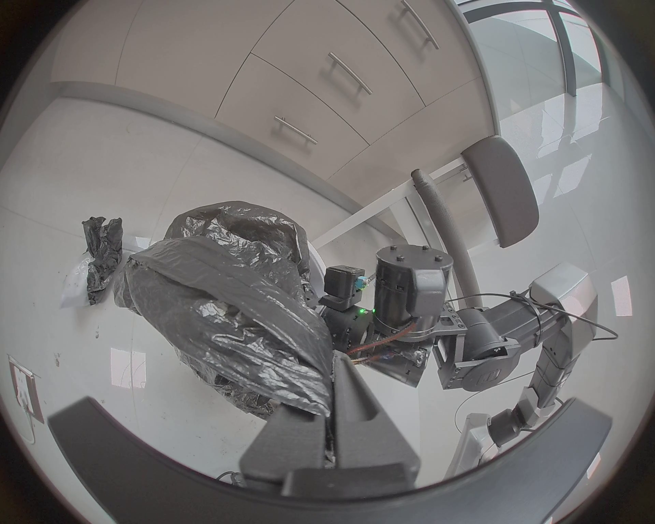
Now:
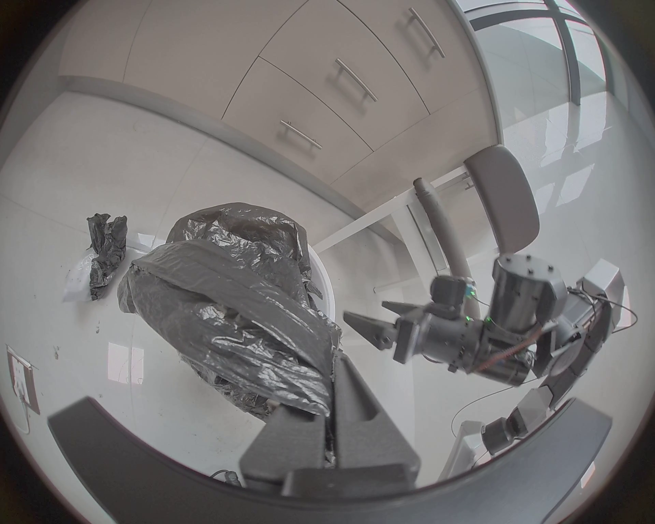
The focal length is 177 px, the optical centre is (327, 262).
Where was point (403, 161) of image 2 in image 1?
[399, 154]
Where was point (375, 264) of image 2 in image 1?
[375, 259]
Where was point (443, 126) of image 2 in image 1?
[439, 117]
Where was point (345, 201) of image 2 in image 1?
[342, 196]
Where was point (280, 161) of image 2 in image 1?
[275, 158]
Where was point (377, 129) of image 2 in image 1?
[372, 122]
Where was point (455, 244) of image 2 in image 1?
[455, 235]
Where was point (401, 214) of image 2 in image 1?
[400, 206]
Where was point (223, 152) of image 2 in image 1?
[218, 151]
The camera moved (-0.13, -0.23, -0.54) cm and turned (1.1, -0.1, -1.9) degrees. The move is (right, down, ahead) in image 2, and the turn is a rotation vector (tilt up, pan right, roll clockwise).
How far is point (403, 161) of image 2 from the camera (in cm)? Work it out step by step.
Same point in image 1: (399, 154)
Lens distortion: too large to triangulate
Depth ~ 57.5 cm
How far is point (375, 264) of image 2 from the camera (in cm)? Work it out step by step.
Same point in image 1: (375, 259)
Lens distortion: small
Without the rotation = (375, 259) rotated by (-1.1, 0.1, 1.9) degrees = (375, 264)
Shift in x = 375 - 375 = 0 px, too small to triangulate
Depth ~ 100.2 cm
